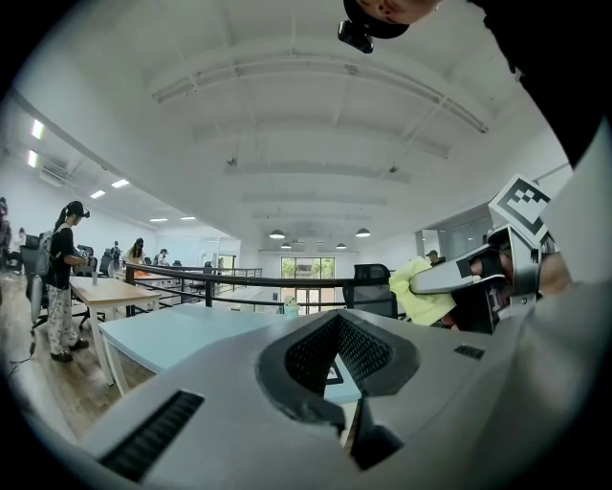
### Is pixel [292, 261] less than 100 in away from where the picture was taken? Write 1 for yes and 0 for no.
0

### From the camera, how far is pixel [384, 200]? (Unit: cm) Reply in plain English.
The z-distance from the camera to pixel [384, 200] is 491.9 cm.

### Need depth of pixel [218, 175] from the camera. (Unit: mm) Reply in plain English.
The camera sees pixel [218, 175] at a depth of 3369 mm.

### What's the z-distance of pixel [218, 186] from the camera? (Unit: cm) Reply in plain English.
Pixel [218, 186] sits 350.1 cm from the camera.

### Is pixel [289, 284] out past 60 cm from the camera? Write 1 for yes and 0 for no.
1

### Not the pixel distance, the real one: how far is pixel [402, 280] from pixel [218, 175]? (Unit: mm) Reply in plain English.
Pixel [402, 280] and pixel [218, 175] are 4390 mm apart.

